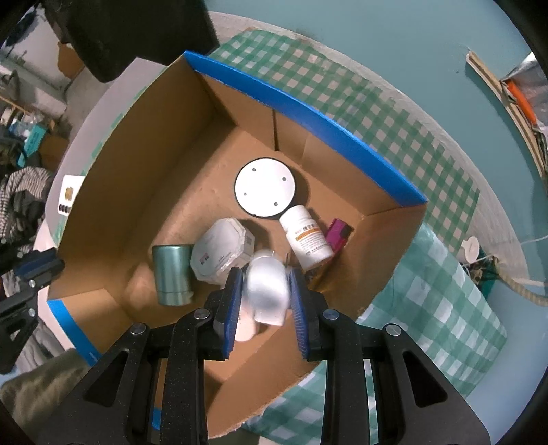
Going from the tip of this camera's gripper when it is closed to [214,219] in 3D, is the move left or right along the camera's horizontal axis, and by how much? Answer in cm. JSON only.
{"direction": "left", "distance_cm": 5.6}

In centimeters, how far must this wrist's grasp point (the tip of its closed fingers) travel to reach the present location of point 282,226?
7.9

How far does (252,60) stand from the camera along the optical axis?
0.610 metres

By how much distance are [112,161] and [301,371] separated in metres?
0.222

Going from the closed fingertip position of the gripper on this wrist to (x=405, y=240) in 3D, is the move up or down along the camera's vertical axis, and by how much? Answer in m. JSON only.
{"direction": "up", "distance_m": 0.025}

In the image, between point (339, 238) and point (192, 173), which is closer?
point (339, 238)

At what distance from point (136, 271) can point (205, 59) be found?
0.250m

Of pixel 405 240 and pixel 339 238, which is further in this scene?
pixel 339 238

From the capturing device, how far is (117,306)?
22.8 cm

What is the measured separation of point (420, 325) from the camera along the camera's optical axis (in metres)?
0.198

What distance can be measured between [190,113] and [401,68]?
0.636m

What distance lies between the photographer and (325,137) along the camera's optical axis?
13.0 centimetres

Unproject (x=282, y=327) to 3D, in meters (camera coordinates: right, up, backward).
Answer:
(0.018, -0.115, -0.207)

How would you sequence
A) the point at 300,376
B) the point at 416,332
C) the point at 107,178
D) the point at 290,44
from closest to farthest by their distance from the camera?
the point at 300,376 < the point at 107,178 < the point at 416,332 < the point at 290,44

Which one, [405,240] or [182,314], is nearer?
[405,240]

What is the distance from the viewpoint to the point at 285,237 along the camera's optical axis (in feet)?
0.723

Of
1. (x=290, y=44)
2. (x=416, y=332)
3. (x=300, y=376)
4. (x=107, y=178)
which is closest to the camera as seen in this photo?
(x=300, y=376)

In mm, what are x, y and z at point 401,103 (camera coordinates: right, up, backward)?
(460, 398, -517)

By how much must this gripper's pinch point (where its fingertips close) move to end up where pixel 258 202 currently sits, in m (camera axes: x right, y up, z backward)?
(-0.008, 0.055, -0.067)

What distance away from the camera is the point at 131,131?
146 mm

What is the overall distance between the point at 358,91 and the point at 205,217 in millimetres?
638

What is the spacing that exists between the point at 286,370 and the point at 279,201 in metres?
0.144

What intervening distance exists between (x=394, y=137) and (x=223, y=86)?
60.7cm

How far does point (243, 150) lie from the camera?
231 millimetres

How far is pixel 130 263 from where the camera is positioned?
0.233 m

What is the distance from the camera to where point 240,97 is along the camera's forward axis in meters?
0.157

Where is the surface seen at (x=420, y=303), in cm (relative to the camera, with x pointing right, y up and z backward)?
(19.8, -10.5, -20.1)
